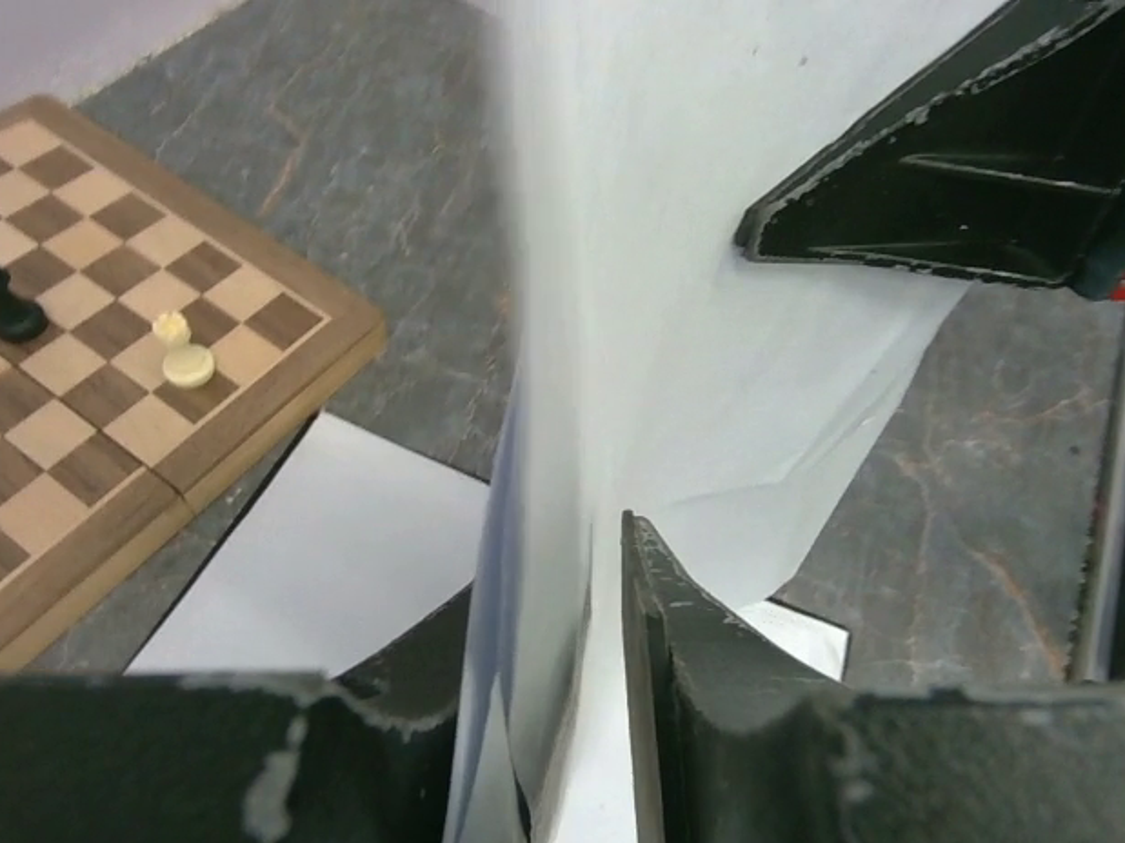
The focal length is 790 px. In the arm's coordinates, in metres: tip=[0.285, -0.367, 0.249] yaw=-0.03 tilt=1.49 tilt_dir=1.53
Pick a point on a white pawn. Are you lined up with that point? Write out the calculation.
White pawn: at (189, 358)
Going straight down, the gripper lands at: (540, 782)
Offset right in the image ≈ -0.184 m
Offset up in the image ≈ 0.189 m
Image right, in the arm's axes = (cos(yaw), sin(yaw)) = (cos(-0.03), sin(-0.03)) = (1.000, -0.030)
Image up, in the arm's axes = (-sin(yaw), cos(yaw)) = (0.030, 1.000)
Move = offset right × image right + offset up × image up = -0.184 × (1.000, -0.030) + 0.189 × (0.030, 1.000) = (-0.178, 0.195) m
Goal = tip + move = (0.285, -0.367) + (-0.178, 0.195) = (0.107, -0.172) m
Distance to move = √((-0.178)² + 0.195²) = 0.264 m
Lined up (within 0.02 m)? 0.264 ≥ 0.02, so no
